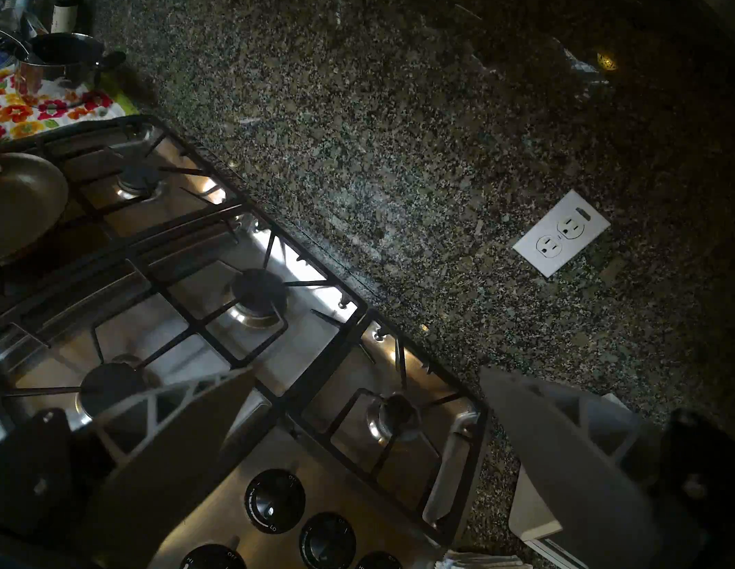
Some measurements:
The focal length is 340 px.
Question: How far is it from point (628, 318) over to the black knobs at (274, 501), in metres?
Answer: 0.520 m

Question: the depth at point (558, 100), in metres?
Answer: 0.366 m

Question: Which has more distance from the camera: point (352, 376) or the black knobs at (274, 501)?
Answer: Point (352, 376)

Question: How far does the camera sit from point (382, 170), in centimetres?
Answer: 52.0 cm

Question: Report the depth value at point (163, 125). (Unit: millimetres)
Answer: 620 mm

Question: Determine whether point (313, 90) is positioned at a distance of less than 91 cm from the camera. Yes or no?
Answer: Yes

